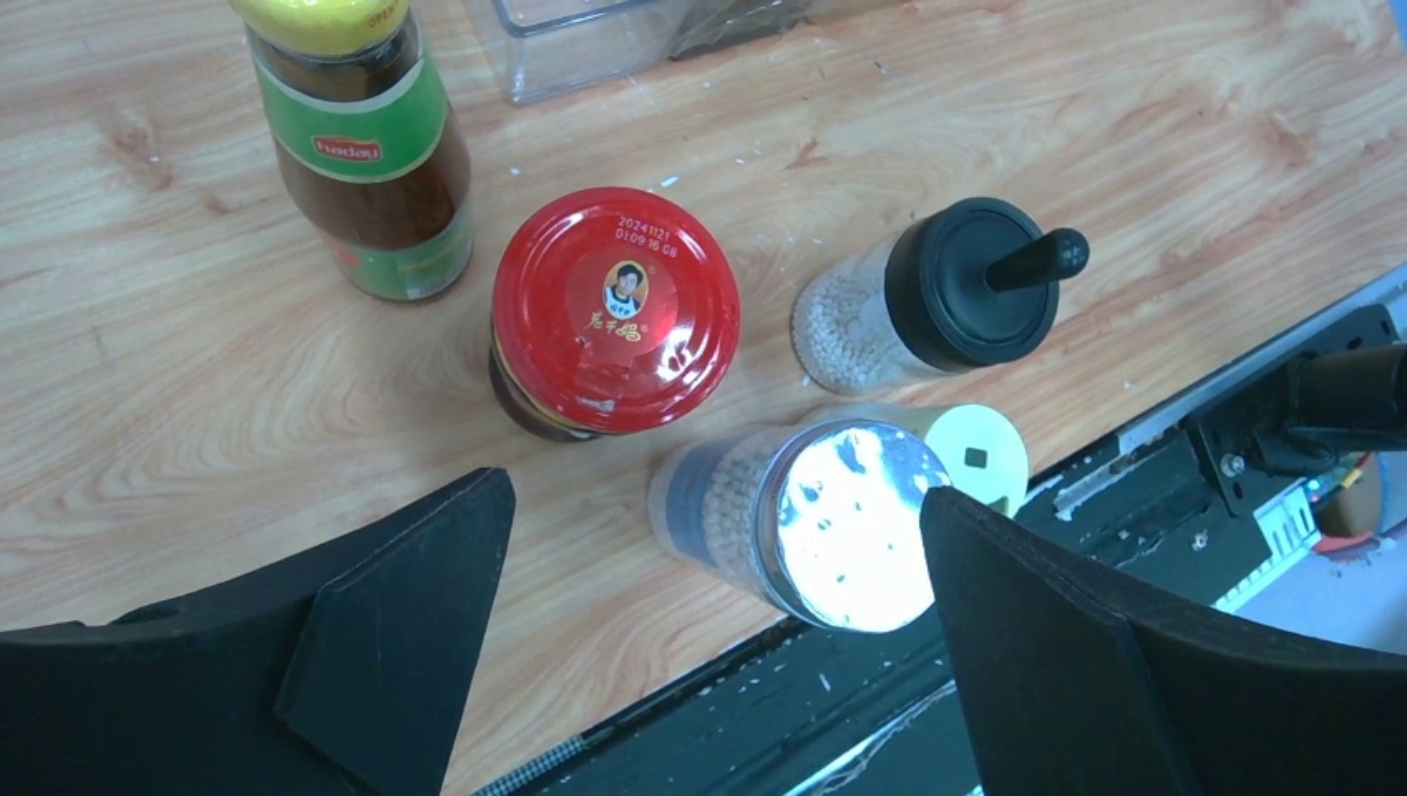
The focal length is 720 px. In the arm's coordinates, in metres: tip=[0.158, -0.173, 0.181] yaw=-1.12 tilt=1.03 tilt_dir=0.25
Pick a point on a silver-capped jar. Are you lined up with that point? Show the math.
Silver-capped jar: at (783, 504)
Going straight down, the gripper lands at: (594, 492)
Error right in the picture ≈ 0.028 m
Error up in the picture ≈ -0.002 m
Picture right, in the arm's axes = (cos(yaw), sin(yaw)) = (cos(-1.12), sin(-1.12)) = (0.436, -0.900)
Picture up, in the arm's axes = (-sin(yaw), cos(yaw)) = (0.900, 0.436)
Move = error right · picture right + error up · picture up = 0.028 · (0.436, -0.900) + (-0.002) · (0.900, 0.436) = (0.010, -0.026) m
Goal = tip + move = (0.158, -0.173) + (0.010, -0.026) = (0.168, -0.199) m
Length of the move = √(0.010² + (-0.026)²) = 0.028 m
Lined up (within 0.02 m)? 0.028 ≥ 0.02, so no
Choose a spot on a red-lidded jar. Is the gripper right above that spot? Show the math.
Red-lidded jar: at (618, 310)
Going straight down, the gripper lands at: (594, 492)
Error right in the picture ≈ -0.015 m (as if seen from straight overhead; perspective puts the point's pixel right of the landing spot)
Error up in the picture ≈ 0.047 m
Picture right, in the arm's axes = (cos(yaw), sin(yaw)) = (cos(-1.12), sin(-1.12)) = (0.436, -0.900)
Picture up, in the arm's axes = (-sin(yaw), cos(yaw)) = (0.900, 0.436)
Move = error right · picture right + error up · picture up = -0.015 · (0.436, -0.900) + 0.047 · (0.900, 0.436) = (0.036, 0.034) m
Goal = tip + move = (0.158, -0.173) + (0.036, 0.034) = (0.194, -0.139) m
Length of the move = √(0.036² + 0.034²) = 0.050 m
Lined up (within 0.02 m)? 0.050 ≥ 0.02, so no
